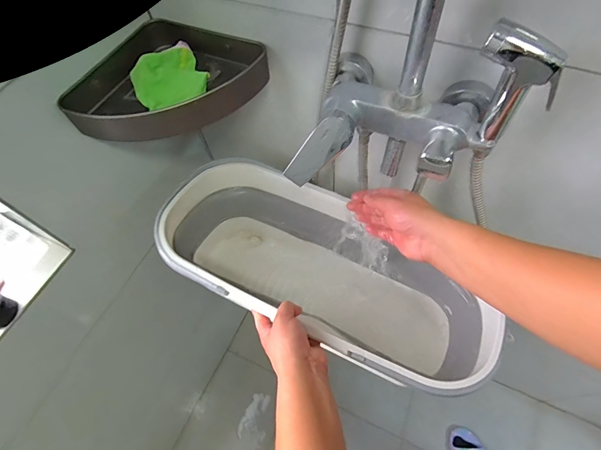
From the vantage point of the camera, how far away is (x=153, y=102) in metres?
0.495

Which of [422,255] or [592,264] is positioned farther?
[422,255]

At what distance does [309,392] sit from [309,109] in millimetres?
408

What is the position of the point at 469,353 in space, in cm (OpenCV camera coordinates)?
(25.9, 19.8, 53.2)

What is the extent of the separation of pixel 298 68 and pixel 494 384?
137.0 centimetres

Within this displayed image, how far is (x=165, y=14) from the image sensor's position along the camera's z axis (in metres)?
0.524

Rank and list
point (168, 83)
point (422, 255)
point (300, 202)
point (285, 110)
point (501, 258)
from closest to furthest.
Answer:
point (501, 258)
point (422, 255)
point (168, 83)
point (285, 110)
point (300, 202)

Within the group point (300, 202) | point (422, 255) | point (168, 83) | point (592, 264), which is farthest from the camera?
point (300, 202)

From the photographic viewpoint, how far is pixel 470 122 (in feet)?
1.309

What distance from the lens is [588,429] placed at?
118.3 centimetres

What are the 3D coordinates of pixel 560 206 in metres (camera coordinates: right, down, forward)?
(0.376, -0.026, 0.502)

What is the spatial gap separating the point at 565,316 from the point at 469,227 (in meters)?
0.121

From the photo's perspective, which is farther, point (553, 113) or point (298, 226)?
point (298, 226)

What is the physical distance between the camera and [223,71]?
53.8 centimetres

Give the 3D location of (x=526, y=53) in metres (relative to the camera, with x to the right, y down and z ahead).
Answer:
(0.196, -0.149, 0.300)

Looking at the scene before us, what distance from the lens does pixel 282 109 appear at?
597 mm

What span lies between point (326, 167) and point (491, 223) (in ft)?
1.035

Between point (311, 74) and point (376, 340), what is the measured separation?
18.61 inches

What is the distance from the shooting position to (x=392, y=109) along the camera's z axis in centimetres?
40.0

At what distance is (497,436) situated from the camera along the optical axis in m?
1.252

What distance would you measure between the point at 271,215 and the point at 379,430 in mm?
1004

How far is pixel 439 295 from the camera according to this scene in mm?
628

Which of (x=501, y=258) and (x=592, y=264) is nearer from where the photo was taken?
(x=592, y=264)
